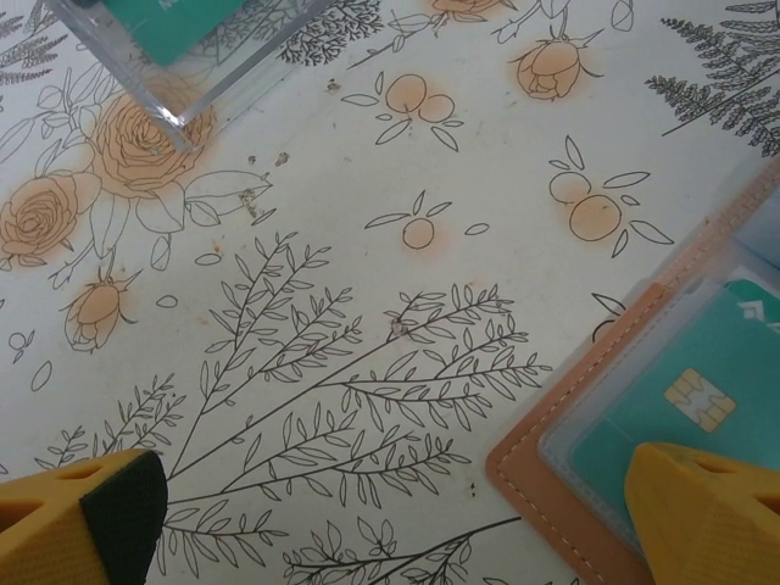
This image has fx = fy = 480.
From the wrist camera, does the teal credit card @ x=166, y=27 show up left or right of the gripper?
Left.
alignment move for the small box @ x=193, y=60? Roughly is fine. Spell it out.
Sixty-two millimetres to the left, then seventy-four millimetres up.
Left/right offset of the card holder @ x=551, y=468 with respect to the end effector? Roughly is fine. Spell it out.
Thirty-four millimetres to the right.
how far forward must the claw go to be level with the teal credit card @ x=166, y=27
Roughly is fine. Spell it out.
Eighty-five millimetres.
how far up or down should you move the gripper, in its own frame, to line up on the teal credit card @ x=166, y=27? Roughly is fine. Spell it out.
Eighty-two millimetres up.
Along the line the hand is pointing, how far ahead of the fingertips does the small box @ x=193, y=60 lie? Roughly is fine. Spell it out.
Ninety-three millimetres.
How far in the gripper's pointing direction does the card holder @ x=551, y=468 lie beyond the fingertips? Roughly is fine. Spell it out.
Seven millimetres.
